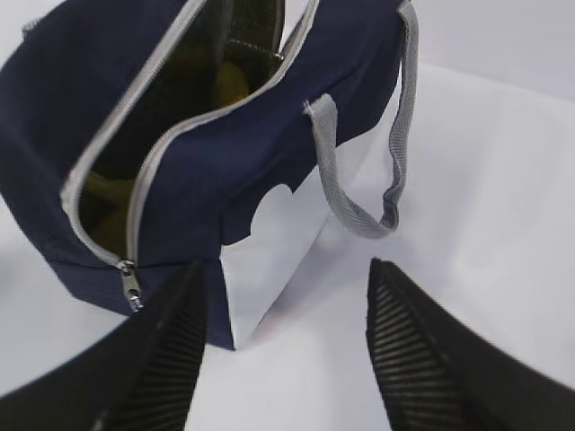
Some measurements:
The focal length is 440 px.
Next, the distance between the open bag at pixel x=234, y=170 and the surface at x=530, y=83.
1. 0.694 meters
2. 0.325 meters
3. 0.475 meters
3
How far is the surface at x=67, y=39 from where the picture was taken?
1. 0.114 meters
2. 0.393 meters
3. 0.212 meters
3
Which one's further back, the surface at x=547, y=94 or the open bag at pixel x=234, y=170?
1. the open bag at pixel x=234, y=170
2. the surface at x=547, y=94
2
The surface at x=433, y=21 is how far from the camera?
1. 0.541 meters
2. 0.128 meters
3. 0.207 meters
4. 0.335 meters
1
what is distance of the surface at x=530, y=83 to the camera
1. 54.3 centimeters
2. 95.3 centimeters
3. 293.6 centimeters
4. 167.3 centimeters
1
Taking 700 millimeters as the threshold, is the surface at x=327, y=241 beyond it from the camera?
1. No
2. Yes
1
